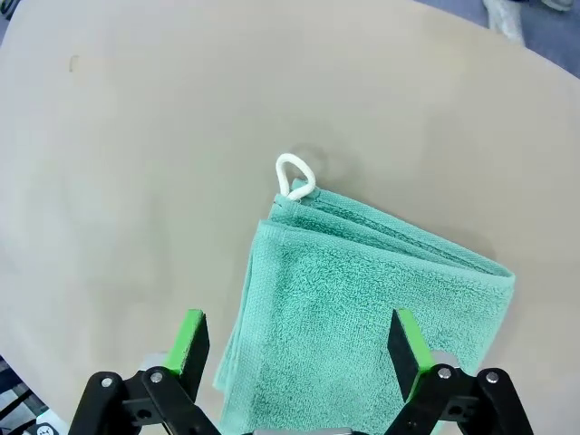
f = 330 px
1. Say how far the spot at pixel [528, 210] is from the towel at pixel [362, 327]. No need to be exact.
0.13 meters
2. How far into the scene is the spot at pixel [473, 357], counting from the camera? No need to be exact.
0.19 meters
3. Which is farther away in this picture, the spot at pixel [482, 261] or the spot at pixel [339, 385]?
the spot at pixel [339, 385]
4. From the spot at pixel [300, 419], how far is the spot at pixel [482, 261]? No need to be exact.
0.18 meters
